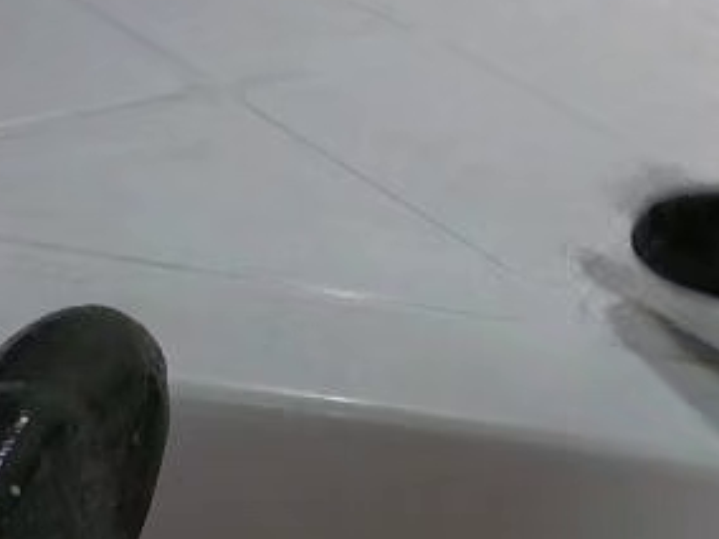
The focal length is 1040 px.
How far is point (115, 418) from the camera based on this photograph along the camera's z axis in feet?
0.28

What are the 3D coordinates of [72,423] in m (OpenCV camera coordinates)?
(-0.021, 0.011, 0.077)

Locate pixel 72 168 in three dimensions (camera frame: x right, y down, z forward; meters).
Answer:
(-0.057, -0.020, 0.210)

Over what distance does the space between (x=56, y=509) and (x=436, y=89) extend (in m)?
0.26

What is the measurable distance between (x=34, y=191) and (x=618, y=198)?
0.468ft

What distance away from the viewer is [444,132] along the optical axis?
28.0 centimetres

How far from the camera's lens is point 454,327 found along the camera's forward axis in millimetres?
185

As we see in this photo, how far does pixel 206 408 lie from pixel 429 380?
0.04m

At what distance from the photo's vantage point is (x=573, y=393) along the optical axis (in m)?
0.17

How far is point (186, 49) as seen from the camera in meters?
0.29

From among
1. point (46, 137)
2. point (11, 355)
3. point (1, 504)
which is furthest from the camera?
point (46, 137)

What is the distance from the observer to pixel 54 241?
0.18 metres

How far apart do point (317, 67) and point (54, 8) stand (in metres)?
0.08

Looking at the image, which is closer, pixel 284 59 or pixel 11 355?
pixel 11 355

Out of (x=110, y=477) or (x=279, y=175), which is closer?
(x=110, y=477)

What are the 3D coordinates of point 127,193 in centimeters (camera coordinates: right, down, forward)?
(-4.5, -1.5, 20.5)

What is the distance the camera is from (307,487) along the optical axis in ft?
0.52

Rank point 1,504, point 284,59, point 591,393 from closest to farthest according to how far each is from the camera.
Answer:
point 1,504, point 591,393, point 284,59

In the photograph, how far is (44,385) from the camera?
0.261 feet

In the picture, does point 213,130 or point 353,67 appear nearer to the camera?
point 213,130

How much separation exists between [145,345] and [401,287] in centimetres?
9.8

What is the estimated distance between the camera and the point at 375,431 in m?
0.16
